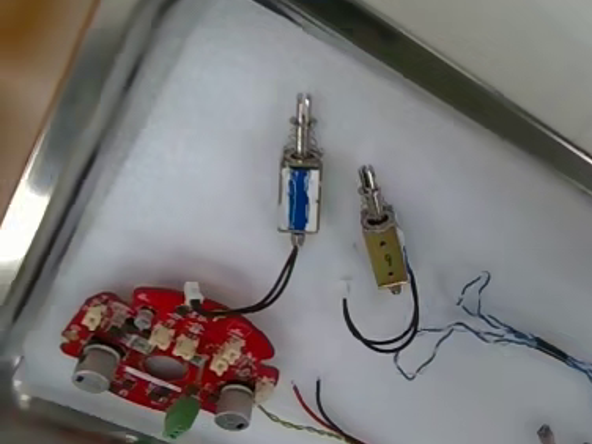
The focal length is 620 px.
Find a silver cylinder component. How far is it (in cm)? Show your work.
Pixel: (95, 367)
Opposite edges: (87, 390), (104, 344)
Apparent size = √((104 − 87)² + (390 − 344)²) = 49 px
Actual size ≈ 2.0 cm
Distance from the camera = focal length × actual size / apparent size = 620 × 2.0 / 49 = 25.3 cm
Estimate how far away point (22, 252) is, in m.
0.222
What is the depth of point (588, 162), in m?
0.220
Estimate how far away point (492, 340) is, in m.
0.297
